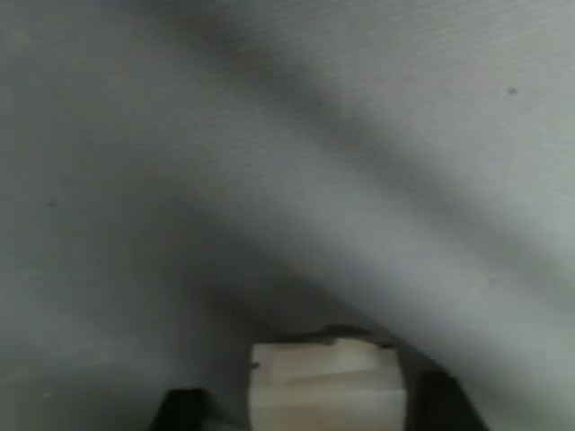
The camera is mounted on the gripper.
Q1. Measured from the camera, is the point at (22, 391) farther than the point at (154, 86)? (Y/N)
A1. Y

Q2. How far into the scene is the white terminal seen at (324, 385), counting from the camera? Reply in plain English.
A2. 8.2 cm from the camera.

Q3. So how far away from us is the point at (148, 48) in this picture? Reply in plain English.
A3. It's about 7.0 cm away.

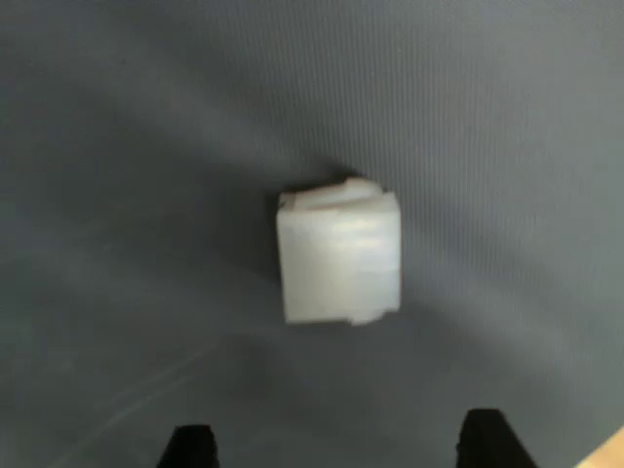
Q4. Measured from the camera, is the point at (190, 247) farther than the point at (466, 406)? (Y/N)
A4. N

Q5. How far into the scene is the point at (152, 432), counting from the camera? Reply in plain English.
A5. 15.2 cm from the camera.

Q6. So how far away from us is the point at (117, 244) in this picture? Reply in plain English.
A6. It's about 13.0 cm away.

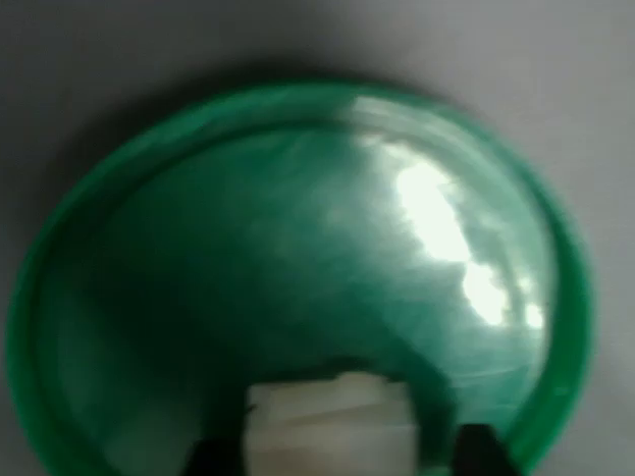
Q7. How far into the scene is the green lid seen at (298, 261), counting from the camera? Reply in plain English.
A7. 9.5 cm from the camera.

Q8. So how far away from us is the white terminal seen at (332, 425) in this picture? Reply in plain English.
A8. It's about 9.3 cm away.

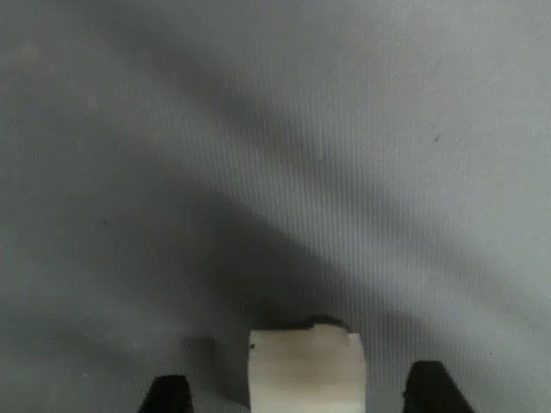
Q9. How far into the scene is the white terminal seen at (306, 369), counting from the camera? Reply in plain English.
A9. 10.8 cm from the camera.

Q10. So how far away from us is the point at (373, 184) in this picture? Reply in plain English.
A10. It's about 10.5 cm away.

